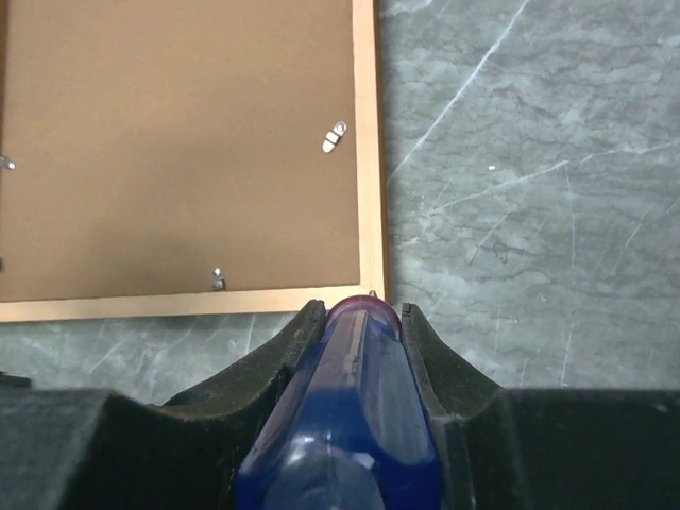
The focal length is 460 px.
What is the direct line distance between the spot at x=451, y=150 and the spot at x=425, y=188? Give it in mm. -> 30 mm
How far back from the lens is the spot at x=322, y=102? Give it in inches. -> 12.6 in
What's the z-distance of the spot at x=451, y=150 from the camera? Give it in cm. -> 30.0 cm
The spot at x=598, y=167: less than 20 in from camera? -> Yes
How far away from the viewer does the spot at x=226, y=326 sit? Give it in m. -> 0.336 m
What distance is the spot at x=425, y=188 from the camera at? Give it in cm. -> 30.3 cm
